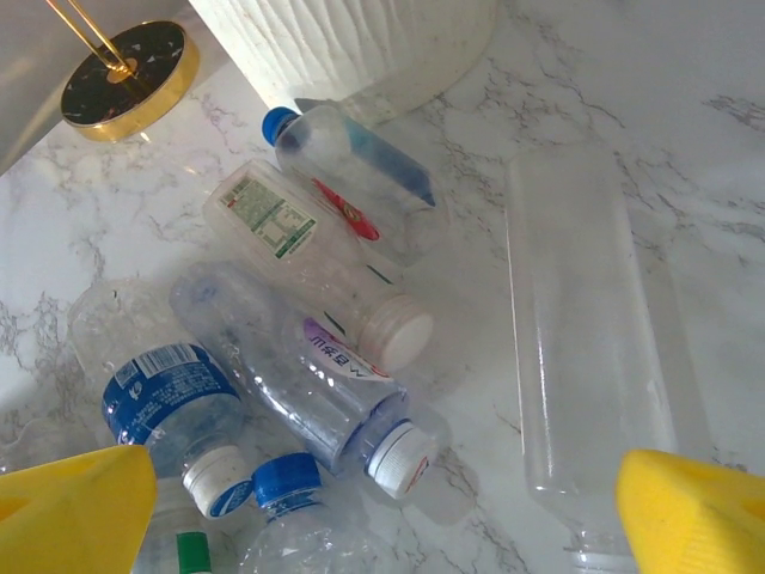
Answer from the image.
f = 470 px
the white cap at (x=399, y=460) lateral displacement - right: 6 mm
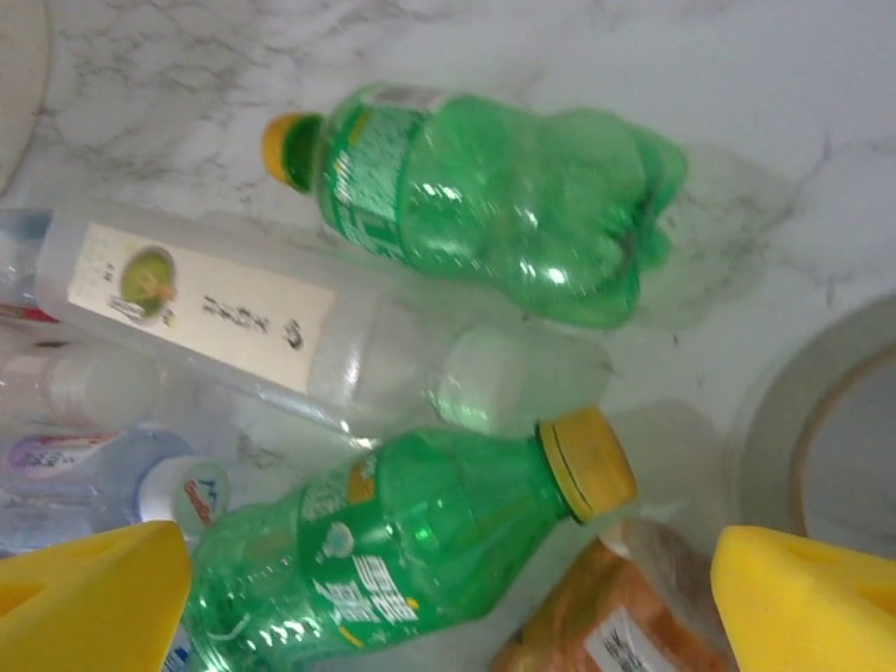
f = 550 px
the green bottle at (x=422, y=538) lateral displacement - left: 8 mm
